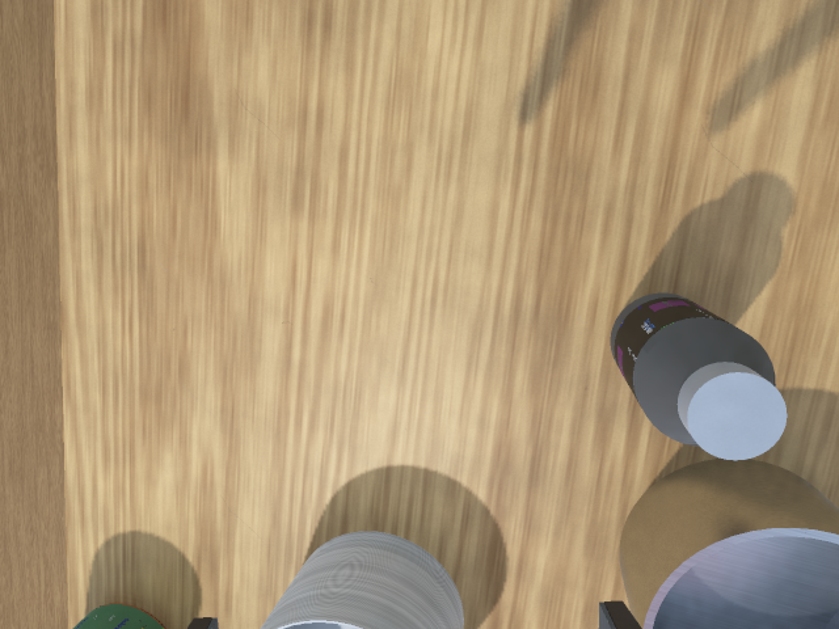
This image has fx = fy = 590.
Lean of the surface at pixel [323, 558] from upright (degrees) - 3°
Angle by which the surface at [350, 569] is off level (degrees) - 88°
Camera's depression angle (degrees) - 76°
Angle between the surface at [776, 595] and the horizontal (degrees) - 0°
